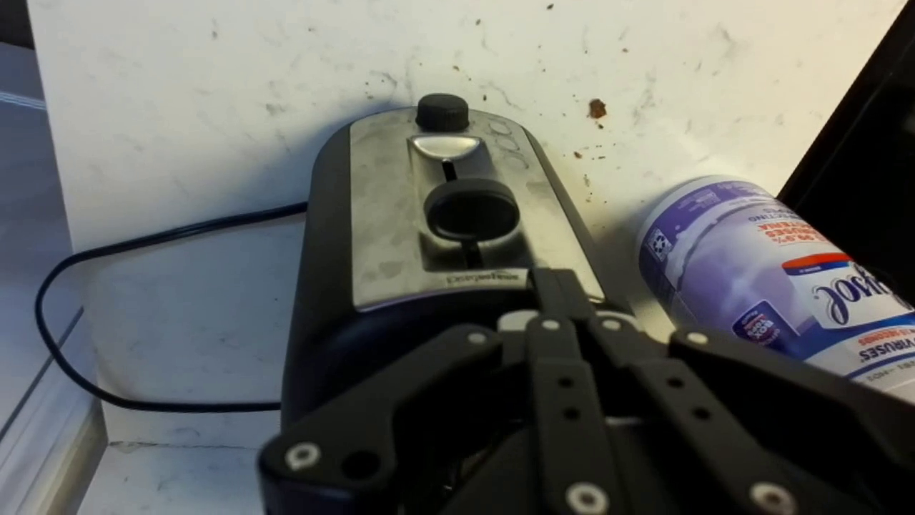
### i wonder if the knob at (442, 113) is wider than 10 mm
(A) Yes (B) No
A

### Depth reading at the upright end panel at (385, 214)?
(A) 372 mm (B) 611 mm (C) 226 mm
C

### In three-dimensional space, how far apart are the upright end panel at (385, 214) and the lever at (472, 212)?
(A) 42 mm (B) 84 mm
A

